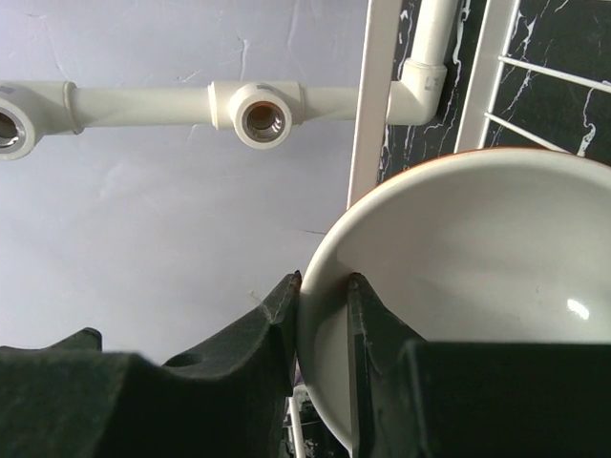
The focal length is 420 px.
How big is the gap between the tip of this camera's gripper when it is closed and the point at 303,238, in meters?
0.511

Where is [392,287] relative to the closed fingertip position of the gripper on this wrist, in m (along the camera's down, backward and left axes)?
(0.003, -0.005, -0.026)

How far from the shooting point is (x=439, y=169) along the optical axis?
0.116 m

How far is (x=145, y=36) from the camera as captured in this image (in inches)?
18.70

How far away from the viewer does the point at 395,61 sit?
1.339 ft

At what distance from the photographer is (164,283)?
658 mm

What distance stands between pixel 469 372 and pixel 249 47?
52.4 cm

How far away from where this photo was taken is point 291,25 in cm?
49.1

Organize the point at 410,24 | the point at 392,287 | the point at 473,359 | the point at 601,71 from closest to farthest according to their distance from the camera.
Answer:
the point at 473,359 < the point at 392,287 < the point at 601,71 < the point at 410,24

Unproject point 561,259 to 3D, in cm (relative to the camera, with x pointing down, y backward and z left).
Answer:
(1.0, -13.5, -8.9)

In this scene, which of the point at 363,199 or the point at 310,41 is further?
the point at 310,41

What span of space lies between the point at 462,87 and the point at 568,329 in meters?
0.207

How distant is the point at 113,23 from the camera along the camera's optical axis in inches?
18.22

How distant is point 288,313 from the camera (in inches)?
4.17

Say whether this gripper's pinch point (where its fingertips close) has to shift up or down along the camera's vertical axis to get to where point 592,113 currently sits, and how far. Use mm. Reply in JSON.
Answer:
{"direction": "up", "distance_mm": 75}

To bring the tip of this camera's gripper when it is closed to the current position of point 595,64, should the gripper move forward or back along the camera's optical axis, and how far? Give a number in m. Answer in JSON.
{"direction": "forward", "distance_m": 0.033}

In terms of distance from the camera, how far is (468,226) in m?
0.140

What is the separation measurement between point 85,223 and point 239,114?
16.19 inches

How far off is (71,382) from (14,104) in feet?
0.878

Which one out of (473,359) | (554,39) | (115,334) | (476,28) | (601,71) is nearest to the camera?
(473,359)

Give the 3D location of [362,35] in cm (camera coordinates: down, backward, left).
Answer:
(-23.5, -49.8, -7.0)

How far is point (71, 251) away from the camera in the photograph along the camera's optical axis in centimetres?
60.3

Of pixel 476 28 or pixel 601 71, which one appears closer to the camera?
pixel 601 71

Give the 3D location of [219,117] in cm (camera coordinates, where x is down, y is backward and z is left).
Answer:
(-7.6, -29.0, 5.8)

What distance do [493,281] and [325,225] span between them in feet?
1.655

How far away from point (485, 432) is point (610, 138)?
202mm
